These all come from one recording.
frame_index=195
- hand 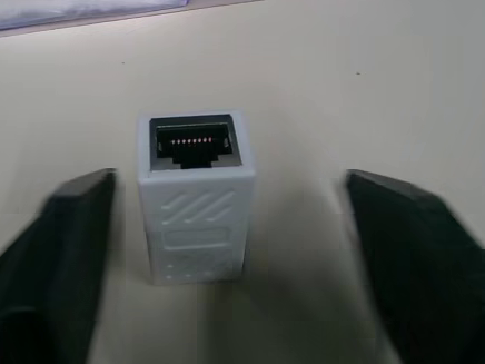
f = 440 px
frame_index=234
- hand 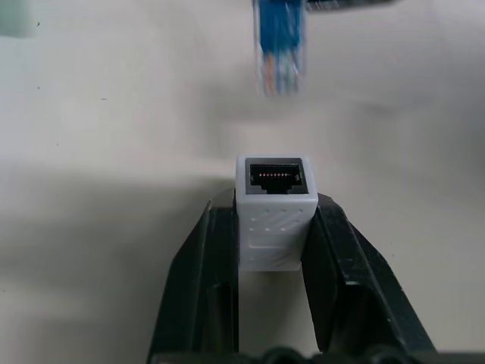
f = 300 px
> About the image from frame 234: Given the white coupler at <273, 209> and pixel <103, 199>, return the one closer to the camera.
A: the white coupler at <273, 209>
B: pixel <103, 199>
A
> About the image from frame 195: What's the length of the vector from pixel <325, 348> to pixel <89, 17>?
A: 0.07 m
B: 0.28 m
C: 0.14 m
C
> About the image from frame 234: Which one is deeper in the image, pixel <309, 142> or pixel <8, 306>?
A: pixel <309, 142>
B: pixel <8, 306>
A
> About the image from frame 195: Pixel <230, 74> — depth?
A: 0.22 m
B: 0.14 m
B
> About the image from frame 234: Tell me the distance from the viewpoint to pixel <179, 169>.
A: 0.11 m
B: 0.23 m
A
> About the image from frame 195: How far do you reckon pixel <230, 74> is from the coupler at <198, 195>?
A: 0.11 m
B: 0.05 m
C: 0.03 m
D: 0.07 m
D
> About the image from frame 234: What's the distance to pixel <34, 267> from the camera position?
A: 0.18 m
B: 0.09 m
B
